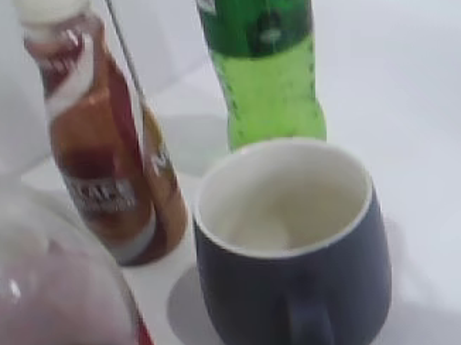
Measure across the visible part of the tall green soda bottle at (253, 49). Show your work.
Real span ≈ 5.9 cm
Endpoints: (210, 55), (313, 43)
Span in the image = √((313 - 210)² + (55 - 43)²) = 104 px
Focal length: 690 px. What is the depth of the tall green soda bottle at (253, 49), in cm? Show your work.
Distance from the camera = focal length × real span / span in the image = 690 × 5.9 / 104 = 39.1 cm
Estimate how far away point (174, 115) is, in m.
0.515
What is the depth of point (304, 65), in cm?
40.3
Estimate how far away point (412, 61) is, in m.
0.511
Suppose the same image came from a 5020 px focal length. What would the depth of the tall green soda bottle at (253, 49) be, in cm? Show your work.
Distance from the camera = focal length × real span / span in the image = 5020 × 5.9 / 104 = 284.8 cm
